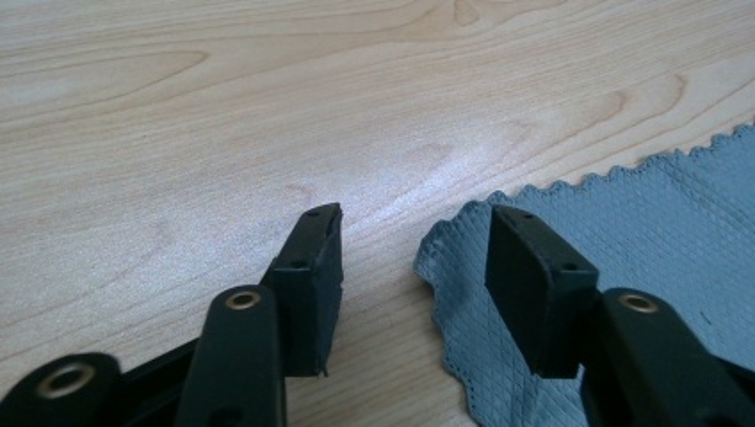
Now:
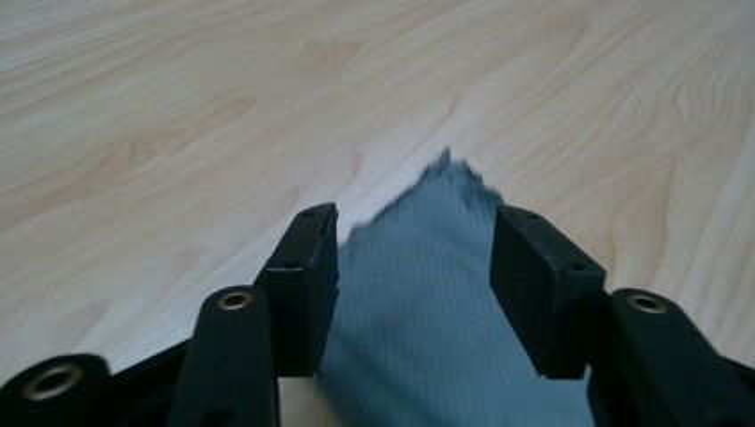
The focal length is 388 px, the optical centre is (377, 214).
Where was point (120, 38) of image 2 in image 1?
out of view
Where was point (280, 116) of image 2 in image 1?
[598, 17]
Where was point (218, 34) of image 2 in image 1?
out of view
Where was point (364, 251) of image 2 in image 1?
[695, 173]
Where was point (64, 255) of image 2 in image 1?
[402, 91]
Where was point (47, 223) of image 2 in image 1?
[381, 55]
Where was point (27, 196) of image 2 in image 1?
[360, 24]
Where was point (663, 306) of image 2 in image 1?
on the gripper
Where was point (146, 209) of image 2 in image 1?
[477, 69]
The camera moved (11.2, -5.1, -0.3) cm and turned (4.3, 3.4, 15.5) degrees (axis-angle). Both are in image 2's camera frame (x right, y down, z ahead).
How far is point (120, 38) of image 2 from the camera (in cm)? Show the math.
In image 1: out of view, so can't triangulate
Depth: about 20.7 cm
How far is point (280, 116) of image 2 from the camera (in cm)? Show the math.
In image 1: (598, 17)
Lens distortion: small
Corrected for the turn = (598, 17) rotated by (-4.3, -3.4, -15.5) degrees = (509, 12)
Shift in x = 509 - 280 = 229 px
Pixels from centre = 509 - 377 = 132 px
Depth = (focal length * move right - pixels from centre * move ahead) / shift = (388 * 11.2 - 132 * (-0.3)) / 229 = (4345.6 - (-39.6)) / 229 = 4385.2 / 229 = 19.1 cm
